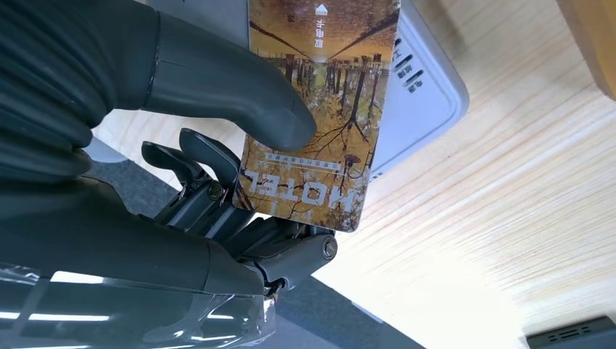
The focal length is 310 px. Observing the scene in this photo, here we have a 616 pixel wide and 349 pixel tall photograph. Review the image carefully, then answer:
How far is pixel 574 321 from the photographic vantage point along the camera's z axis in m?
0.249

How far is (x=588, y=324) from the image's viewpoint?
24.8cm

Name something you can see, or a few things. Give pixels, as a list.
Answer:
- white-grey card reader (429, 95)
